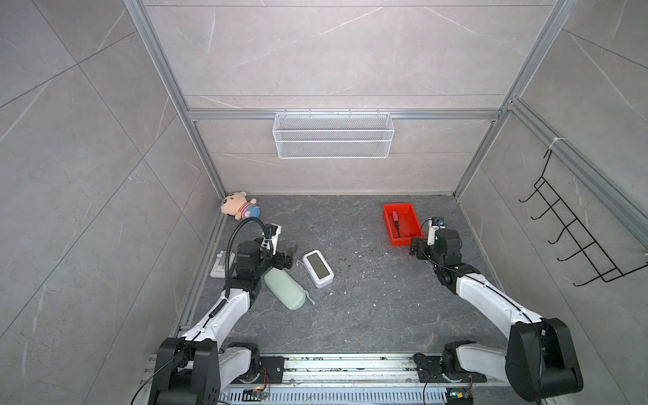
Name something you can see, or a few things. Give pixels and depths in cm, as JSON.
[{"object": "white wire mesh basket", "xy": [294, 139], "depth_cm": 90.2}]
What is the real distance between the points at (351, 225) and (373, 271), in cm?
24.1
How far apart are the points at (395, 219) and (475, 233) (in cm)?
39.0
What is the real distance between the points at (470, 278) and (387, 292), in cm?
36.9
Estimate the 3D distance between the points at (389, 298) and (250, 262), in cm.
52.7
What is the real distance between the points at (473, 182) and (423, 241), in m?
0.599
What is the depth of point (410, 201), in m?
1.221
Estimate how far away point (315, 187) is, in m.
1.251
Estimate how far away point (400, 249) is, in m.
1.034
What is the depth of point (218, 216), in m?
1.212
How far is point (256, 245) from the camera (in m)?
0.671
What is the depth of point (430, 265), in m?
0.987
